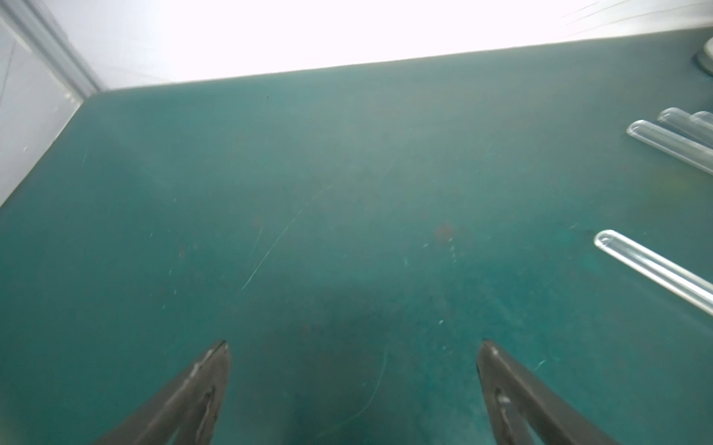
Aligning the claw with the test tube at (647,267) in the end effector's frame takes 22.0 cm to the right and 2.9 cm down.
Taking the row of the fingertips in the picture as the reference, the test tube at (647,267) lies above it.
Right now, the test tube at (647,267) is 23.8 cm from the gripper tips.
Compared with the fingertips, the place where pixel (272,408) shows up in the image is lower.
